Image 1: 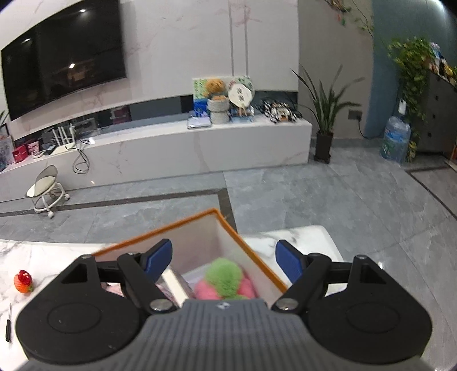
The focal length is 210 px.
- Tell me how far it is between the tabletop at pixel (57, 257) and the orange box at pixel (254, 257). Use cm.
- Approx. 42.1 centimetres
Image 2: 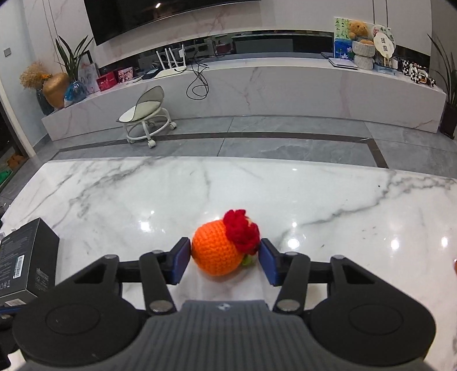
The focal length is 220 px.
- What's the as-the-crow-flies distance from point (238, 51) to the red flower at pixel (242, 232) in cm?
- Approx. 138.4 centimetres
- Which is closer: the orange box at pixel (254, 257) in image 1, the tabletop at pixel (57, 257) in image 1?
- The orange box
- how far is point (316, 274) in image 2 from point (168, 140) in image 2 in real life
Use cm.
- Approx. 117.1 centimetres
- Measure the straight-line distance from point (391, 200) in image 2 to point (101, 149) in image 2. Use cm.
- Approx. 152.0 centimetres
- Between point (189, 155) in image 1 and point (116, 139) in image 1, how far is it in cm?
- Approx. 48.9 centimetres
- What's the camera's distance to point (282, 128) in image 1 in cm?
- Approx. 128.7 centimetres
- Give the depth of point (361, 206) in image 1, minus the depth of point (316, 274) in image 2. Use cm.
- 94.8 centimetres
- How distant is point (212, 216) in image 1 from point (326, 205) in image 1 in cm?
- Approx. 96.0 centimetres
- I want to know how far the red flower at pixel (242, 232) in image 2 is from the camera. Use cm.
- Approx. 12.1 centimetres
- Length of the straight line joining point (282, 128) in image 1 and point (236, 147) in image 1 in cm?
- Approx. 32.6 centimetres
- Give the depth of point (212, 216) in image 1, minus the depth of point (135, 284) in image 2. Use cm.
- 12.6 centimetres
